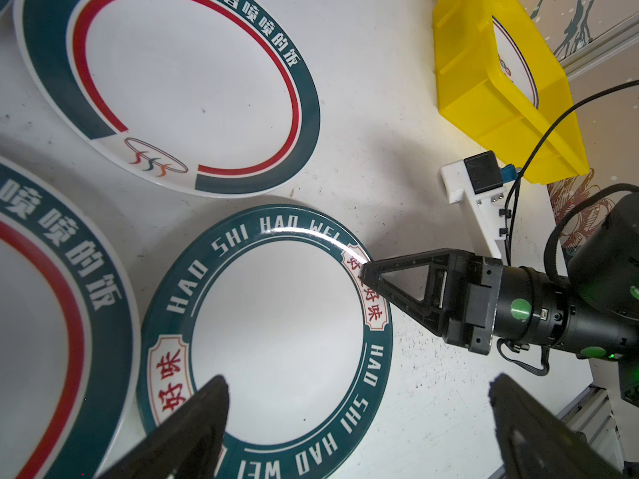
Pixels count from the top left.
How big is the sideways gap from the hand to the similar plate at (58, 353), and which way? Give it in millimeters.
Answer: My estimate is 141 mm to the left.
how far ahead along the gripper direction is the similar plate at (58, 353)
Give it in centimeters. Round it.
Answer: About 3 cm along the axis.
